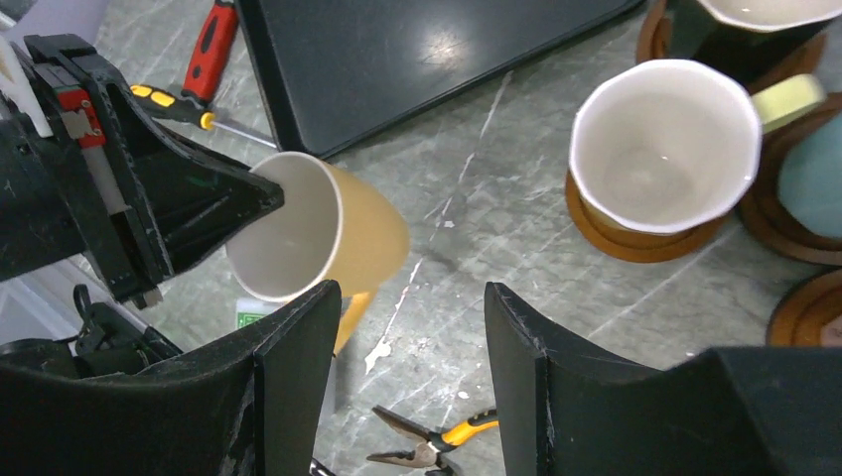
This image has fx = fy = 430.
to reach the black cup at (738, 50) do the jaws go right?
Yes.
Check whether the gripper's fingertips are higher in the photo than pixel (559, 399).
Yes.
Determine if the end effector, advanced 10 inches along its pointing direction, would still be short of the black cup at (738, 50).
No.
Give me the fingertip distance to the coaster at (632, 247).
8.7 inches.
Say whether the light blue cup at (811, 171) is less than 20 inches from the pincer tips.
Yes.
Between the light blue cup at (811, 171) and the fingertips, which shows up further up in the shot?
The light blue cup at (811, 171).
